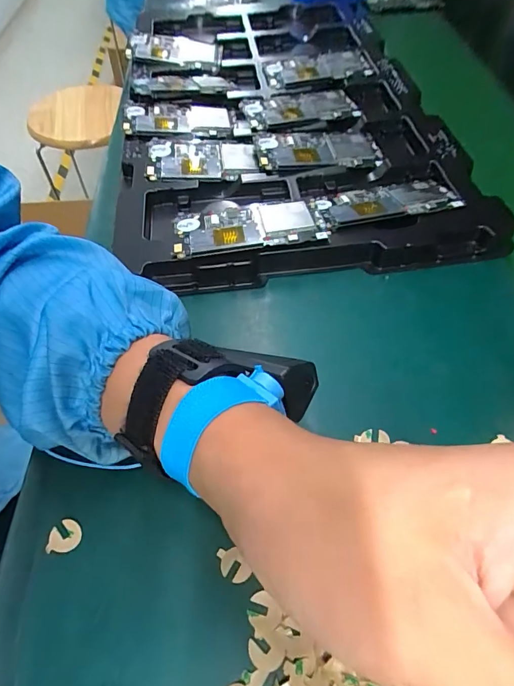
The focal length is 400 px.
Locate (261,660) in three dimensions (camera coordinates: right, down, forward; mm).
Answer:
(2, 154, 189)

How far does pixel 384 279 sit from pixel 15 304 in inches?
10.38

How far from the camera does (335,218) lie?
1.125 feet

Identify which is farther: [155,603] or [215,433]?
[155,603]

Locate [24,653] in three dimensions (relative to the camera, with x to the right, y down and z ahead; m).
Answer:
(-0.116, 0.155, 0.191)

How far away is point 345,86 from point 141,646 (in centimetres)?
56.1

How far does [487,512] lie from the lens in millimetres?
102

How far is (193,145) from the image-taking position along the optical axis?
1.367 feet

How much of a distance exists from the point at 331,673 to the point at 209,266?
26.2 cm

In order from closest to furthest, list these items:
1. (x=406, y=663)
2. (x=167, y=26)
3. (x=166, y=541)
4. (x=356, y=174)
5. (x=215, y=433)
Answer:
(x=406, y=663) < (x=215, y=433) < (x=166, y=541) < (x=356, y=174) < (x=167, y=26)

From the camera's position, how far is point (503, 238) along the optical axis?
1.106ft

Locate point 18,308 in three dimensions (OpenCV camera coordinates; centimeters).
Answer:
(-13.3, -1.9, 22.1)

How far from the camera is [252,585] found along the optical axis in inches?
8.16

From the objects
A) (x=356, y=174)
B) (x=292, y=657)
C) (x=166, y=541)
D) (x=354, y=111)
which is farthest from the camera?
(x=354, y=111)

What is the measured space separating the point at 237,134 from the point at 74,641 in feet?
1.48

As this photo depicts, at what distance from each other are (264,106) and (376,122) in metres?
0.12

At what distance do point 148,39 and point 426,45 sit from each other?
0.45 meters

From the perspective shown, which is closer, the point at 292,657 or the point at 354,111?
the point at 292,657

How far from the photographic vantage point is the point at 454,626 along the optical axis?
3.52 inches

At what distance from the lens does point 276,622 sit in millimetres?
197

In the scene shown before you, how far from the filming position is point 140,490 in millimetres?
235

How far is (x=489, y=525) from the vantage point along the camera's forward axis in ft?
0.33

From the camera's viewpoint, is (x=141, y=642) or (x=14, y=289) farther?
(x=14, y=289)
